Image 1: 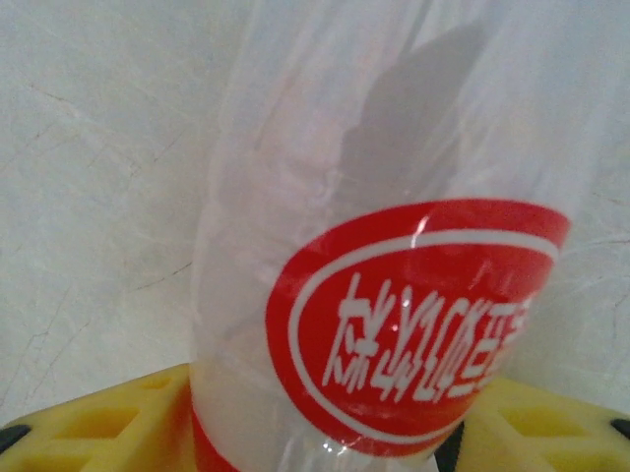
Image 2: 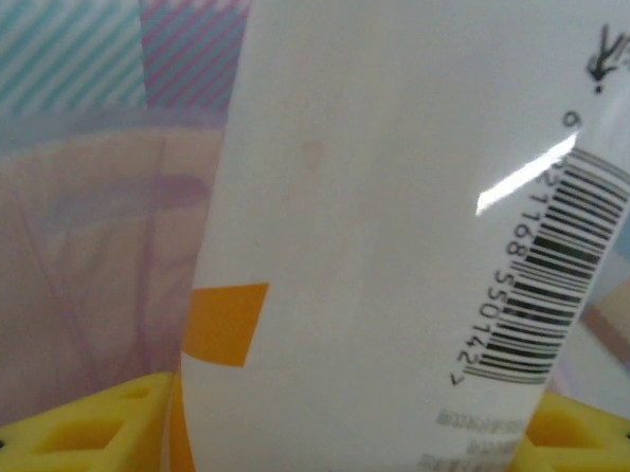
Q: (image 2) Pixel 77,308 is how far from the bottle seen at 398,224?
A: 256 mm.
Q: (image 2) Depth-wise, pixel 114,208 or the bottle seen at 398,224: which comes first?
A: The bottle seen at 398,224.
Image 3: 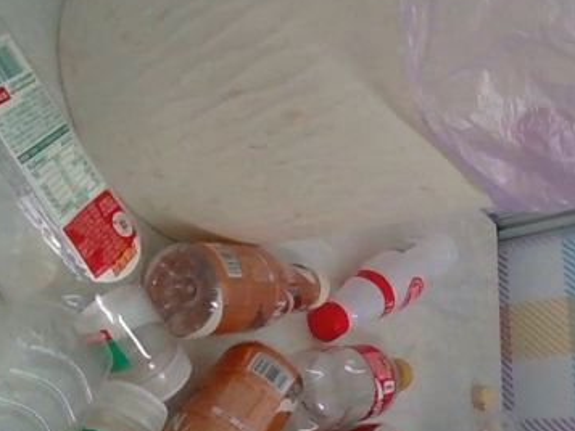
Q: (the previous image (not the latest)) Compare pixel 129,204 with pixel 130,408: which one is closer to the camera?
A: Pixel 130,408.
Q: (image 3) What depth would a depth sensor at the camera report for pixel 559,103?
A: 220 mm.
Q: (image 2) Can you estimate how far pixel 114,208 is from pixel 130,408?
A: 177 mm.
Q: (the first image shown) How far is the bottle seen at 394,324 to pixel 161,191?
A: 80 mm.
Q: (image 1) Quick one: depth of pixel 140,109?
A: 107 mm.
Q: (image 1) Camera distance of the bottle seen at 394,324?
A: 56 mm.
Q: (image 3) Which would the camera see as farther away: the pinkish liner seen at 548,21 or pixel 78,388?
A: Pixel 78,388.
